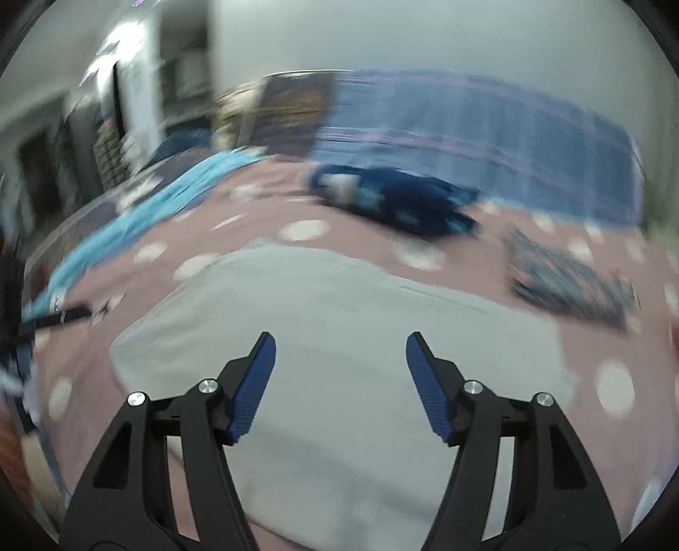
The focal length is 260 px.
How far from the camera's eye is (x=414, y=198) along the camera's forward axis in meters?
0.360

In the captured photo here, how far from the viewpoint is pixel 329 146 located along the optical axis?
3.248 feet

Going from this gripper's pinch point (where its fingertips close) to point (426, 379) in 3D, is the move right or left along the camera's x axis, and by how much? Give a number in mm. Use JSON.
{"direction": "right", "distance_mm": 31}

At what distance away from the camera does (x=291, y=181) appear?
69.4cm

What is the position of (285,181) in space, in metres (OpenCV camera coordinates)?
(-0.152, -0.243, 0.690)

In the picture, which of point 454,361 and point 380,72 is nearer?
point 454,361

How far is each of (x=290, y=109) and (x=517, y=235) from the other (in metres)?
1.111

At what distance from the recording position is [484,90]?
2.392ft

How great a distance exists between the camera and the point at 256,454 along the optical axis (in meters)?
0.151

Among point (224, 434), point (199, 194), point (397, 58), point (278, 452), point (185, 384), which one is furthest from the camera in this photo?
point (397, 58)

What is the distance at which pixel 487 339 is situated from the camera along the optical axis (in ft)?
0.755

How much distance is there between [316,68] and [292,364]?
1386mm

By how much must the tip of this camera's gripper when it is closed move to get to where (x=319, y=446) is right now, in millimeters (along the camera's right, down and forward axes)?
(-17, 96, 30)

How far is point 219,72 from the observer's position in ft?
4.203

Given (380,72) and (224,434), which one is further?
(380,72)

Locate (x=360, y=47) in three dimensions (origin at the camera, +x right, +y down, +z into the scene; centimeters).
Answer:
(9.4, -105.0, 90.6)

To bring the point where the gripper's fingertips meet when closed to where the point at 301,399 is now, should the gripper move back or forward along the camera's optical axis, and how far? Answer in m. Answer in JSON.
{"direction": "forward", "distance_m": 0.063}

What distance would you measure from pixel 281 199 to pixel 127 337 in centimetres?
45.0

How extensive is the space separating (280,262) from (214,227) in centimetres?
25.2

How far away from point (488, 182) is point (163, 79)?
4.021 meters

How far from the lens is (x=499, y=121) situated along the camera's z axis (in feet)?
2.378

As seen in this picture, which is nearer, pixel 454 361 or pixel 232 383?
pixel 232 383

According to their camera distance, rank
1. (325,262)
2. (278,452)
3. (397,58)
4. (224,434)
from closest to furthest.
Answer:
(224,434)
(278,452)
(325,262)
(397,58)

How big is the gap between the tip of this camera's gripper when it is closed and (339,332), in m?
0.124

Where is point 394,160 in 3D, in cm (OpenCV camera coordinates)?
(20.0, -39.6, 88.6)

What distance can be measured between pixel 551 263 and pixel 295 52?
1.488 m

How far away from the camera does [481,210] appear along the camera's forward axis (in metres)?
0.650
